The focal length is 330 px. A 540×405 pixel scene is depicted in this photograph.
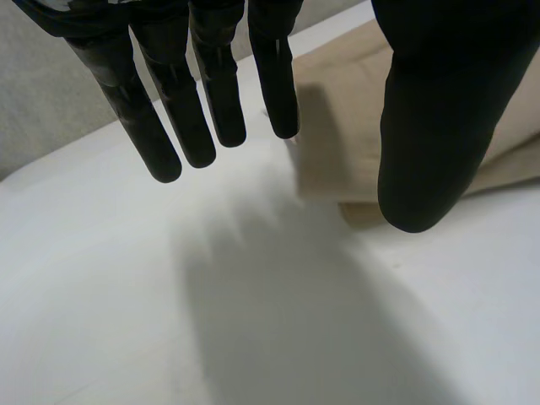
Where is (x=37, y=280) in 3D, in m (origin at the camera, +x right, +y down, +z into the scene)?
(-0.213, 0.069, 0.299)

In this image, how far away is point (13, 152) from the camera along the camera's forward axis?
581 millimetres

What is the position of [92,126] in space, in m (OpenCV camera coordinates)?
(-0.326, -0.145, 0.602)

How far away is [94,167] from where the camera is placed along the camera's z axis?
0.462 meters

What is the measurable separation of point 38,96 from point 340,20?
1.784ft

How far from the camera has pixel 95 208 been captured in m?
0.369

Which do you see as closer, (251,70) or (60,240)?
(60,240)

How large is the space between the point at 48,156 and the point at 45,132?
0.044 m

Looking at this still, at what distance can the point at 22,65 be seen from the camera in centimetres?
52.5

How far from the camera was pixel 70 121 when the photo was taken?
586mm

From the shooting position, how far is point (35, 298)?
284mm

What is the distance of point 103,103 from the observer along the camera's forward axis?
589 millimetres

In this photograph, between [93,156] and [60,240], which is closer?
[60,240]

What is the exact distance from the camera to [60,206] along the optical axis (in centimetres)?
40.2

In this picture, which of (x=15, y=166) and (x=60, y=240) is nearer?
(x=60, y=240)

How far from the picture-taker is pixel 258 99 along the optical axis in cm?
44.1

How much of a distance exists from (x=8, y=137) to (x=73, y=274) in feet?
1.411

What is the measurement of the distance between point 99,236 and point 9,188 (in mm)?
321

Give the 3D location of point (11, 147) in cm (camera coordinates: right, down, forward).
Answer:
(-45.5, -10.2, 57.5)

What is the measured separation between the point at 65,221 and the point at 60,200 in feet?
0.216

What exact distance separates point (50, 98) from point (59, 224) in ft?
1.031
